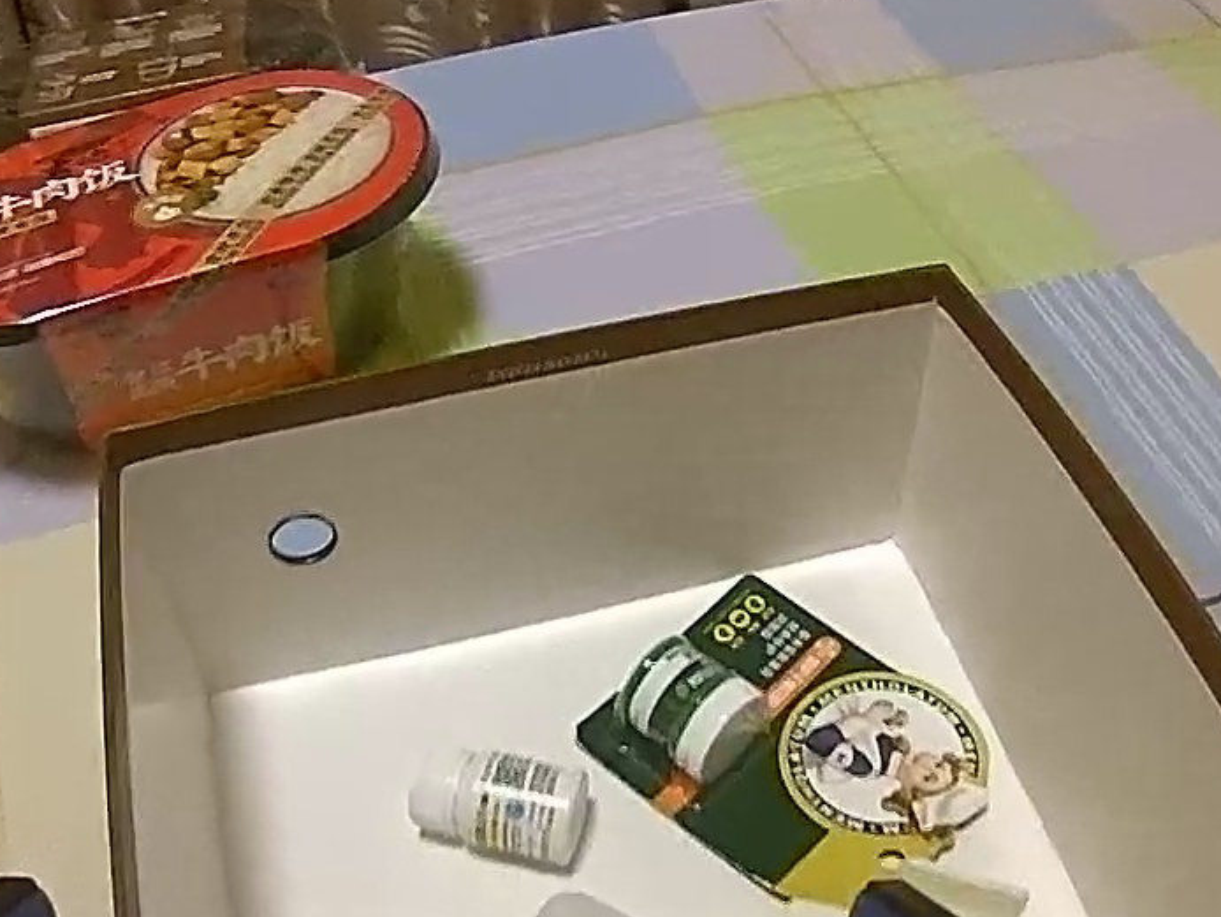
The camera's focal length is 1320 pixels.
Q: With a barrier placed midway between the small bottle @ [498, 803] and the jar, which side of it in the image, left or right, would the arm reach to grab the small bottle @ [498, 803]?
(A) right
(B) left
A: B
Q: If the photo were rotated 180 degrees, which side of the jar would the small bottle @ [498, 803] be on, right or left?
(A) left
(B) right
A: B
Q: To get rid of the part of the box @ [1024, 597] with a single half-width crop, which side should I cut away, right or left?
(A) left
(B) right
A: B
